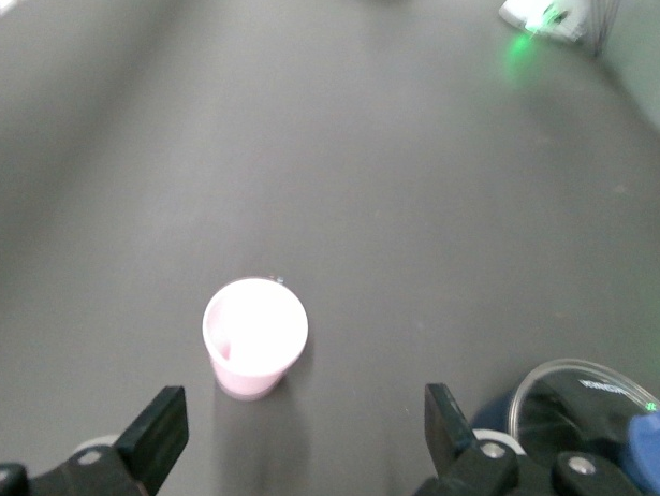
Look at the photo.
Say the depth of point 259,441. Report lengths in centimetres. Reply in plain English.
That's 32.6 centimeters.
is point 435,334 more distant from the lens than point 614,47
no
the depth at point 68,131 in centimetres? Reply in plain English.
Roughly 48.8 centimeters from the viewpoint.
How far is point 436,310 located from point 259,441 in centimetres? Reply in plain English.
About 22.6 centimeters, straight-line.
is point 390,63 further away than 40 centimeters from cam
yes
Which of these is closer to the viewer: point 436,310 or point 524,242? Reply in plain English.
That would be point 436,310.
